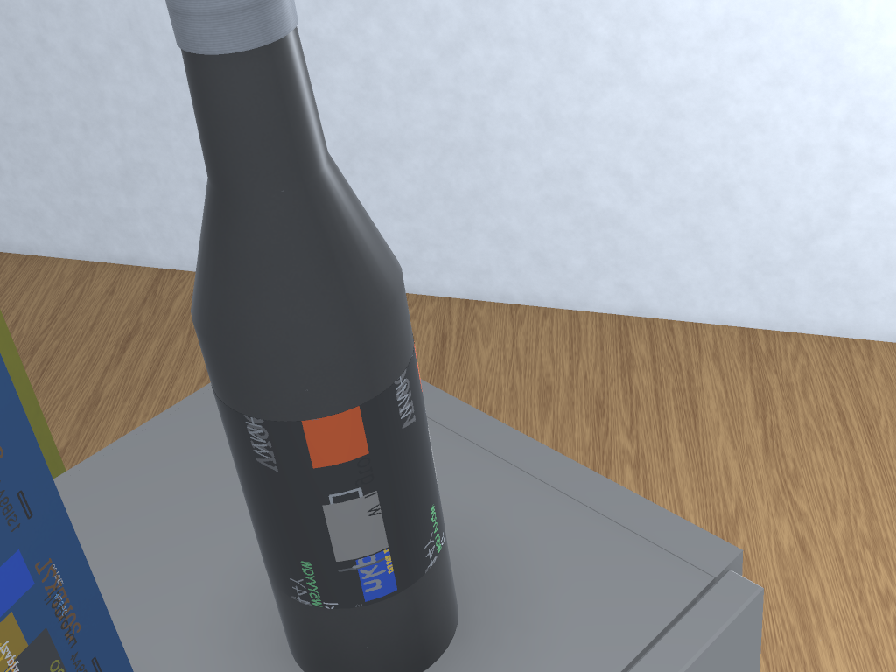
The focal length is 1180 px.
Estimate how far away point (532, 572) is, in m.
0.420
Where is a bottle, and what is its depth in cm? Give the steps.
Position in the image: (311, 357)
Edges: (202, 351), (409, 316)
Apparent size = sqrt((409 - 202)^2 + (351 - 316)^2) = 210 px
Physical size ≈ 5.7 cm
Distance = focal length * physical size / apparent size = 1180 * 5.7 / 210 = 32.0 cm
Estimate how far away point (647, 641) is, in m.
0.389
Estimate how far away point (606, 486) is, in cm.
45.0
